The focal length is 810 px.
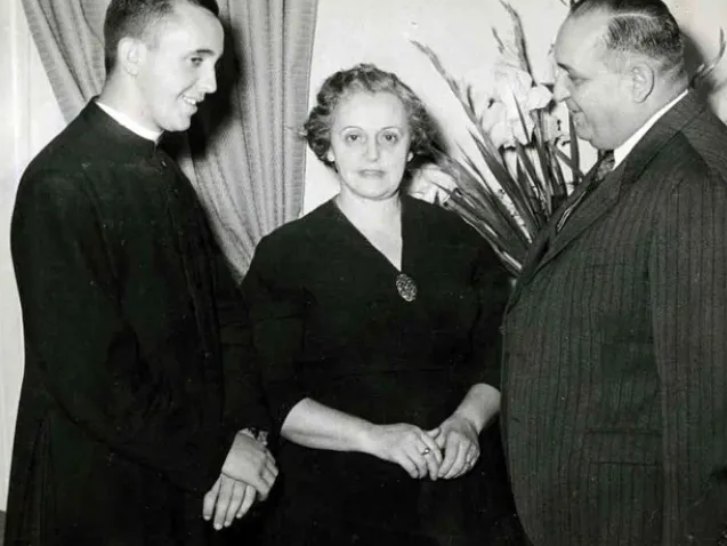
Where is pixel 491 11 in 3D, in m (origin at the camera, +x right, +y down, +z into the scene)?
(0.35, -0.71, 2.17)

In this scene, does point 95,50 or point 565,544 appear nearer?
point 565,544

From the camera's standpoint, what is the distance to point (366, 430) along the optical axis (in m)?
1.72

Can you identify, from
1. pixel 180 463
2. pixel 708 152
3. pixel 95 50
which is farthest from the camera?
pixel 95 50

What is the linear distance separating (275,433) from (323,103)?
74 centimetres

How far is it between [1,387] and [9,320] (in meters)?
0.17

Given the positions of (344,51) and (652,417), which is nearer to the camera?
(652,417)

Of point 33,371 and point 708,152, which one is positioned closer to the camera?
point 708,152

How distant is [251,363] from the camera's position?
1.78m

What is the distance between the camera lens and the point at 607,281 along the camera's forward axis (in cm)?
137

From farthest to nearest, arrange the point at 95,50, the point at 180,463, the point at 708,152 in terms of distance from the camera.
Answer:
the point at 95,50 → the point at 180,463 → the point at 708,152

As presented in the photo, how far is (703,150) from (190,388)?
3.54 ft

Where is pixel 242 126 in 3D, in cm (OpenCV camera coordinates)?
(-31, -37, 205)

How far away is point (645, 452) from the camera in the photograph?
1378 mm

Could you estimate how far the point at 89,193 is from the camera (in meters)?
1.56

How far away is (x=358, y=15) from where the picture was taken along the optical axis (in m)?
2.13

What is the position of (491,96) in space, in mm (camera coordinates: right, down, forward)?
(307, -423, 1923)

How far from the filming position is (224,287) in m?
1.78

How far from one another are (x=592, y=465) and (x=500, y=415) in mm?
280

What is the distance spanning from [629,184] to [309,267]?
28.7 inches

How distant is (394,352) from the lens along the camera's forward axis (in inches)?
69.3

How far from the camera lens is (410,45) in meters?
2.16

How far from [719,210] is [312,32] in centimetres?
121
